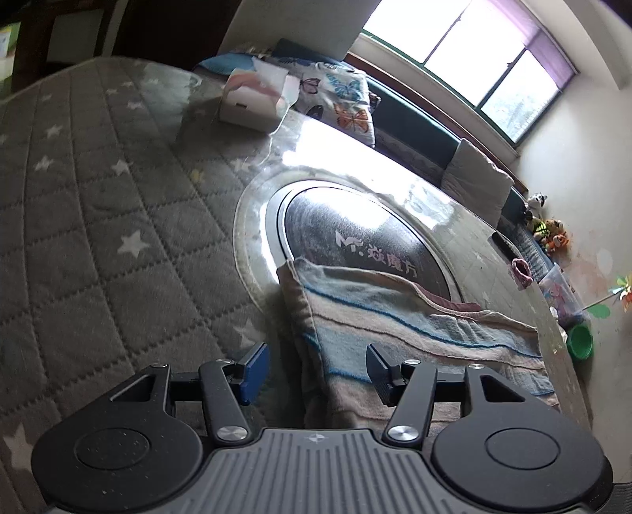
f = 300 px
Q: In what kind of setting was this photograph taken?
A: An indoor living area
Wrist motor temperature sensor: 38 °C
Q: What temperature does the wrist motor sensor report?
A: The wrist motor sensor reports a temperature of 38 °C.
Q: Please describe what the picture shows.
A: A black gripper with blue-tipped fingers is positioned before a striped cloth on a table partly covered by a quilted, star-patterned cover, with a sofa, cushions and a window in the background.
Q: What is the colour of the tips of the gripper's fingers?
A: Blue
Q: What distance separates the striped cloth at (415, 328) from the camera? Reply in plain English.
A: Estimated at 10.0 in.
